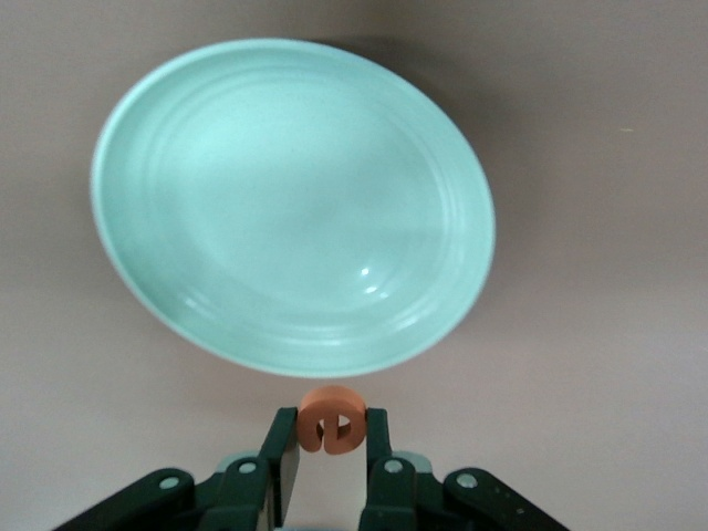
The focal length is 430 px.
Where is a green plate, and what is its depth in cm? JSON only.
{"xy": [293, 209], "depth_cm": 22.5}
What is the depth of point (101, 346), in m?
0.31
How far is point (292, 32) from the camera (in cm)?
17.7
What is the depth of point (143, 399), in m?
0.35
